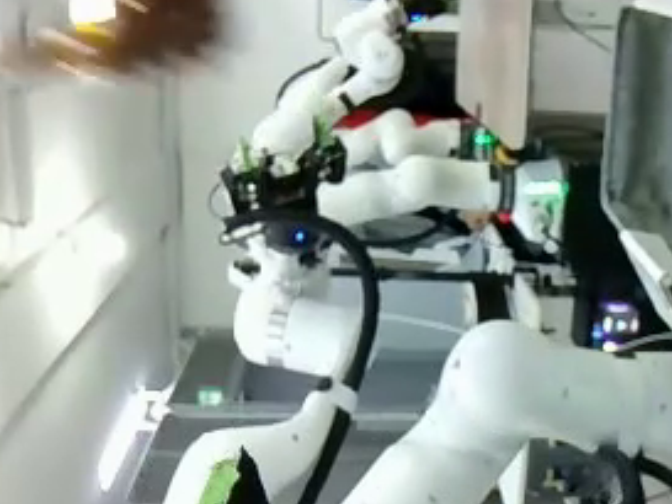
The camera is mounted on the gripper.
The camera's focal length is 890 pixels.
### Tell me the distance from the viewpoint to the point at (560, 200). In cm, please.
Around 192.4 centimetres

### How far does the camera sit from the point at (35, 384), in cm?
Around 344.8 centimetres

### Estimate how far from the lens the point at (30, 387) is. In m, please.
Around 3.419 metres

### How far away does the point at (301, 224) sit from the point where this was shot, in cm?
Around 108.1 centimetres

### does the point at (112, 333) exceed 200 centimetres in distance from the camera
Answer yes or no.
Yes

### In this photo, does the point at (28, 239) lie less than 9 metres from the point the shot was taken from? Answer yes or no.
Yes

